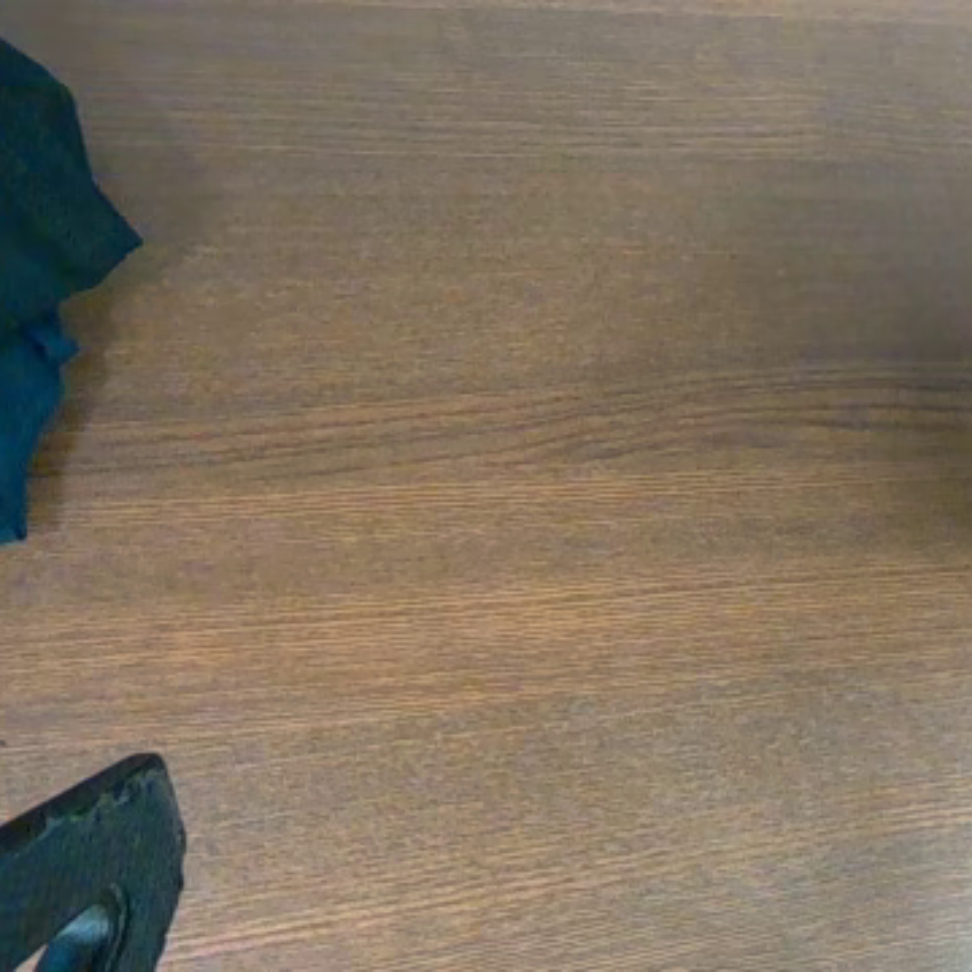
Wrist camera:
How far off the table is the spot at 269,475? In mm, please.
about 0mm
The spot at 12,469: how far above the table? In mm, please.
about 17mm
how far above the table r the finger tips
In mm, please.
about 246mm
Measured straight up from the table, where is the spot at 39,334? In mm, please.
about 18mm
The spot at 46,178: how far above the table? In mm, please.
about 27mm
